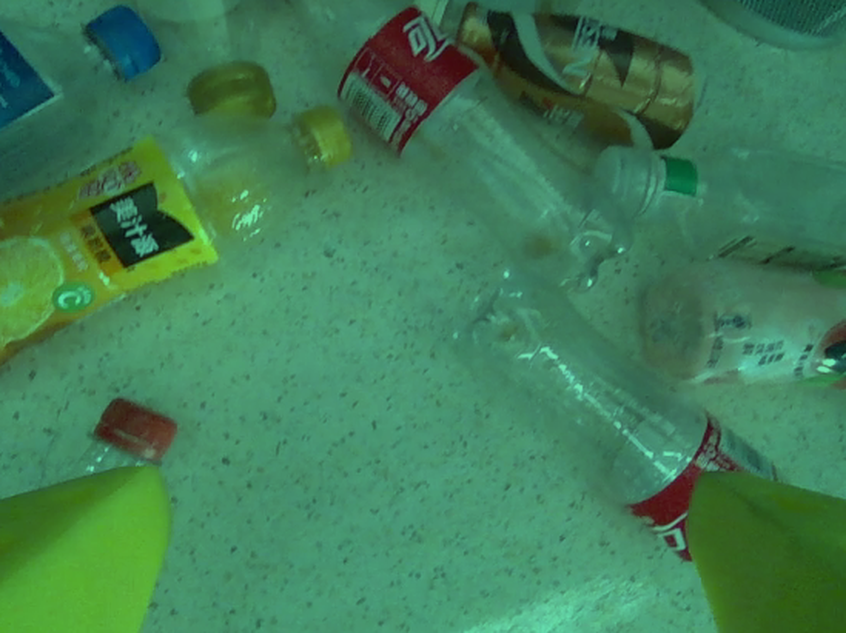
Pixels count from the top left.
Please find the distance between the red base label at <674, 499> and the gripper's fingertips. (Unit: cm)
Close to 22.7 cm.
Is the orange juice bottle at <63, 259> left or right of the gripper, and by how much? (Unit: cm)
Around 14.4 cm to the left.
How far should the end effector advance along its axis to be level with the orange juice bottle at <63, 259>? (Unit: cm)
Approx. 14.4 cm.
